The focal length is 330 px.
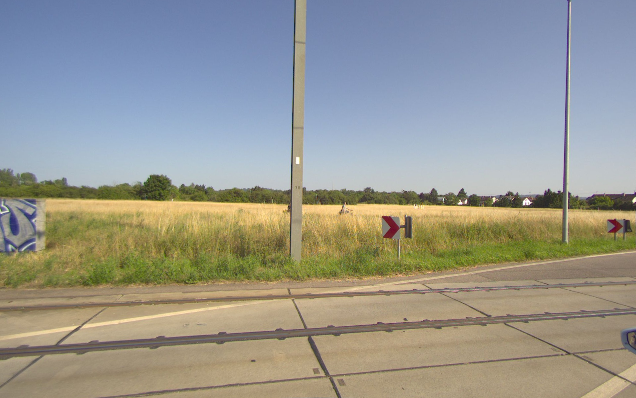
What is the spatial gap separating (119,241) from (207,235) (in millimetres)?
1965

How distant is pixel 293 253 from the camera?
6.94 meters

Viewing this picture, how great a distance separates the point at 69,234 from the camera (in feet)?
28.6

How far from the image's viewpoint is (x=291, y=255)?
6.82m

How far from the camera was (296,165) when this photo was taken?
22.6 ft

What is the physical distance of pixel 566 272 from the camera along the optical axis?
7147 mm

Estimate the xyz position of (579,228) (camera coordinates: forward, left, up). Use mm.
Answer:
(13760, -10913, -1096)

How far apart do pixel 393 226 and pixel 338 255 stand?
1.47 metres

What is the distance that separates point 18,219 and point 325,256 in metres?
6.81

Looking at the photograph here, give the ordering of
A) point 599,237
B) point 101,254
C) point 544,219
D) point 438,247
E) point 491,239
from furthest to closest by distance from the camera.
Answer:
point 544,219 > point 599,237 > point 491,239 > point 438,247 > point 101,254

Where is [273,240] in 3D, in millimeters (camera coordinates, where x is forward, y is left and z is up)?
(8385, 1200, -967)

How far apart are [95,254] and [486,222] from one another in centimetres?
1216

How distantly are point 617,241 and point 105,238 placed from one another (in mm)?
16865

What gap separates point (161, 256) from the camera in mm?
6904

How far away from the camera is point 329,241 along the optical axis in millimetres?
8527

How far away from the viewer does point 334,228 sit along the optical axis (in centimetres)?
914

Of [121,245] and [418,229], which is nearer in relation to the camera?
[121,245]

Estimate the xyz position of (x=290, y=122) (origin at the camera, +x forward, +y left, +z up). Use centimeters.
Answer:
(688, 63, 160)

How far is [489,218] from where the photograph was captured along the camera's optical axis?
1262 centimetres

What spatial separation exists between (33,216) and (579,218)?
788 inches

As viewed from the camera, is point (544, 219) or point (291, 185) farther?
point (544, 219)

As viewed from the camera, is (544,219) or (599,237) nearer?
(599,237)

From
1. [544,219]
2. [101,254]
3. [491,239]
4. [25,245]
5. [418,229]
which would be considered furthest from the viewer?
[544,219]
